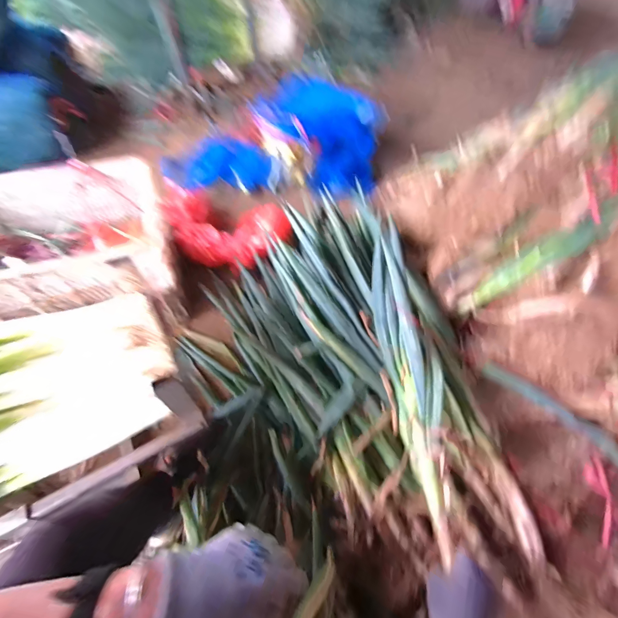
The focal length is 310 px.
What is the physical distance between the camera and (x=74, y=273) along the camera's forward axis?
2.183 feet

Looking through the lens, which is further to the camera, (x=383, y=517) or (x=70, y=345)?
(x=383, y=517)

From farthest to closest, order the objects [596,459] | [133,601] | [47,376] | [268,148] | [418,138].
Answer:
[418,138] > [268,148] > [596,459] > [47,376] > [133,601]

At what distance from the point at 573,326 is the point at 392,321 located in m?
0.328

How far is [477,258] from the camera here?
0.753 meters

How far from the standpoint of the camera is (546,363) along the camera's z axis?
0.587 m

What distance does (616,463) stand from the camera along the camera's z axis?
0.584 metres

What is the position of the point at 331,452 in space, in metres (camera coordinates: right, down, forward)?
(0.050, 0.320, 0.684)

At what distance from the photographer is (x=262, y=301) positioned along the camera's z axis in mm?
832

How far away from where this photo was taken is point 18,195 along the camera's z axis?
80.1 centimetres

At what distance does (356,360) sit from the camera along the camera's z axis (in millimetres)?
690

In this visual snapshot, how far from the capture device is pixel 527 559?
0.586m

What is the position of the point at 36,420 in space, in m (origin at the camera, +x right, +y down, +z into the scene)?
(-0.419, 0.172, 0.473)

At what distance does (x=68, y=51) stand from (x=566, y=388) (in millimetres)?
2271

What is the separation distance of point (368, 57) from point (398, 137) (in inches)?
30.99

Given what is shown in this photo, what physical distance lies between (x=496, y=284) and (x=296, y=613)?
71.9cm

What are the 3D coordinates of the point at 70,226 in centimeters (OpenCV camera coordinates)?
(-66.0, -22.8, 85.1)

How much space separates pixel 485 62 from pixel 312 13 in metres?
1.086

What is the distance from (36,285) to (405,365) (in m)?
0.758

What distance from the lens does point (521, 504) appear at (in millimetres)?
593

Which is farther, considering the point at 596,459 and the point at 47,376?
the point at 596,459

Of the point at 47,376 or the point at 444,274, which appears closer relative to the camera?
the point at 47,376

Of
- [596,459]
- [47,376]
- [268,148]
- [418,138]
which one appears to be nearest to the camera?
[47,376]
